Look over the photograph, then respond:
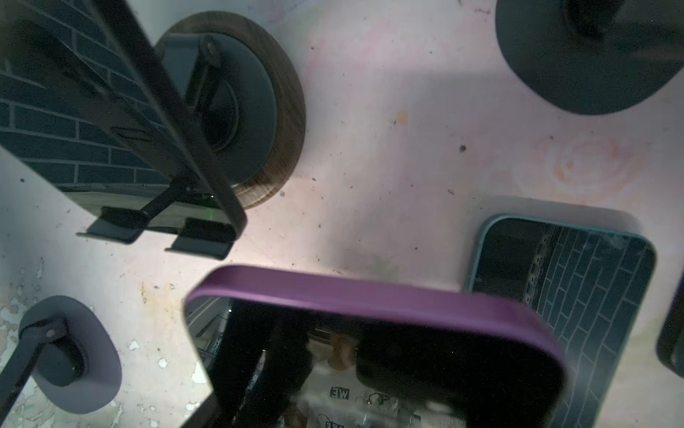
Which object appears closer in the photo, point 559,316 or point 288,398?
point 288,398

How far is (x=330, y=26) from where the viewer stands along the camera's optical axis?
0.119m

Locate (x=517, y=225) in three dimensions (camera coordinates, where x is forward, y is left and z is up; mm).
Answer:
(111, -78, -1)

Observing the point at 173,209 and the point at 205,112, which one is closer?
the point at 173,209

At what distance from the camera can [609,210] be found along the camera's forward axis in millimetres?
114

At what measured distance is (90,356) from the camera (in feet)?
0.562

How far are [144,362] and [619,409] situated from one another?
287 millimetres

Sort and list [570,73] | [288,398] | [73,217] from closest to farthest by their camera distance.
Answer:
[288,398], [570,73], [73,217]

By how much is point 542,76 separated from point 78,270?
0.290m

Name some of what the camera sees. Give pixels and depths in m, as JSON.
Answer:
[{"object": "teal-edged phone", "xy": [563, 296], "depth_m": 0.115}, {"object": "round wood-ringed stand", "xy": [285, 122], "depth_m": 0.120}]

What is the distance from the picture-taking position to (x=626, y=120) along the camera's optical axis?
107 millimetres

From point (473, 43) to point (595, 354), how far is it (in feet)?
0.496

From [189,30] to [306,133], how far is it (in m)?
0.072

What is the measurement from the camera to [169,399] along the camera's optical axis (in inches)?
6.58

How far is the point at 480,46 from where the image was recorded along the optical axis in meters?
0.111

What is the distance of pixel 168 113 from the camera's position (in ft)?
0.180

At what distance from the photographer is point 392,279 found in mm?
132

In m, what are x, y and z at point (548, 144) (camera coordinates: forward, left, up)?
(0.113, -0.094, 0.035)
